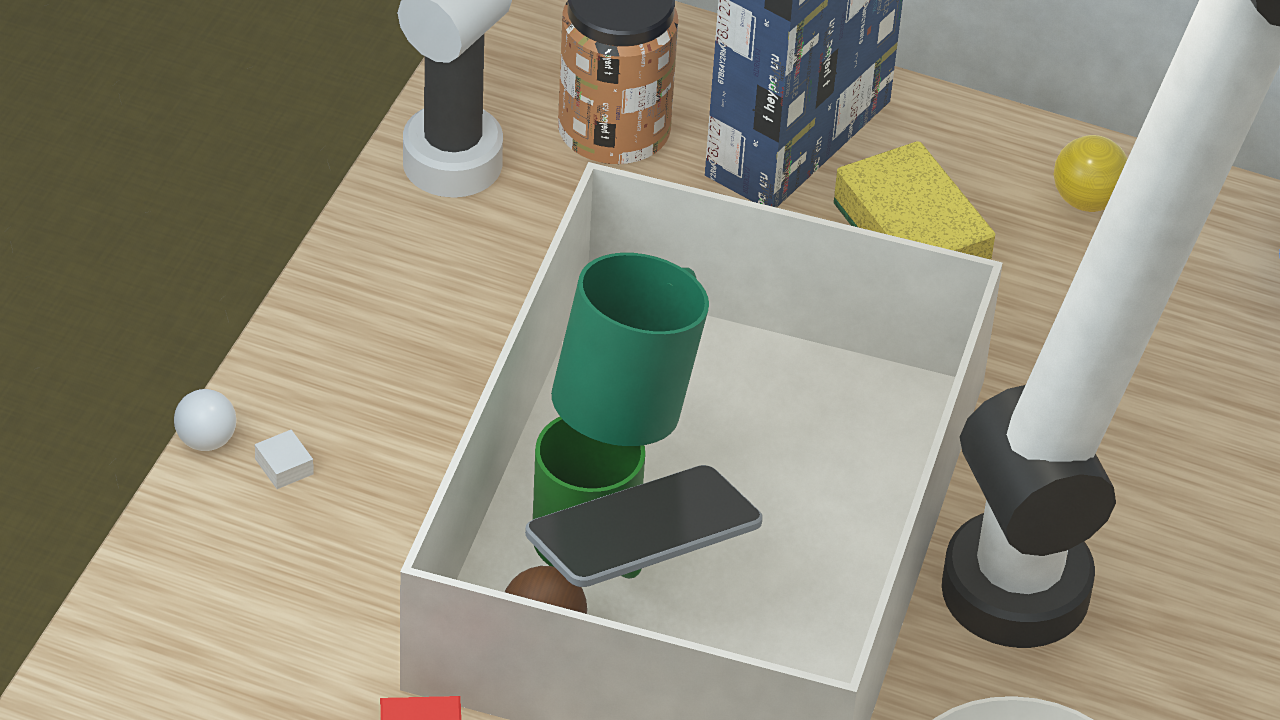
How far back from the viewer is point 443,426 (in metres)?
2.722

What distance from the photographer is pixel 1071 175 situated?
9.404 ft

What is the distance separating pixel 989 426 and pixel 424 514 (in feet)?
1.316

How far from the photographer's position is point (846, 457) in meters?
2.715

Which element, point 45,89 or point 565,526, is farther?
point 45,89

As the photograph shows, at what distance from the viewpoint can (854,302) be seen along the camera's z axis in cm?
275.1

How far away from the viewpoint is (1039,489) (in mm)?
2494

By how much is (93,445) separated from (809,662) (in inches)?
51.47

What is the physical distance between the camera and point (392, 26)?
4.155 m

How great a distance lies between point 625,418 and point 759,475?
0.528 ft

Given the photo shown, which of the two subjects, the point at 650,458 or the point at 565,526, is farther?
the point at 650,458

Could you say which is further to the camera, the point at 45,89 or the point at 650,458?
the point at 45,89

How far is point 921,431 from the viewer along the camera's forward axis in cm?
273.5

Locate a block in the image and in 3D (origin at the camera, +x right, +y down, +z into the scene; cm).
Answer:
[284,459], at (-24.4, 6.8, 267.3)

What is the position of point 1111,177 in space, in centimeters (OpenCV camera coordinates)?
(34.7, -13.4, 286.2)

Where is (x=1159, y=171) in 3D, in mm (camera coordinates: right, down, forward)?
(313, -114, 2348)

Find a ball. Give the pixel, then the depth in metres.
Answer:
(205, 420), 2.665 metres

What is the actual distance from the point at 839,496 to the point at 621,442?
0.186 meters

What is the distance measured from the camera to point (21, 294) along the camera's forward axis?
3.857 m
